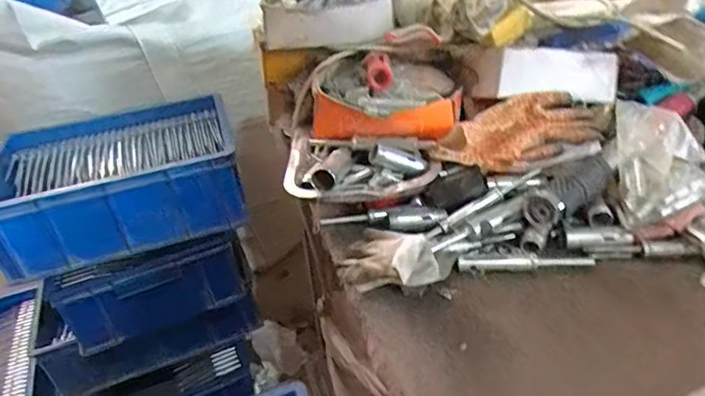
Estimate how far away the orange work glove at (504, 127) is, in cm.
61.8
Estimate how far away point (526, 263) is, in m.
0.527
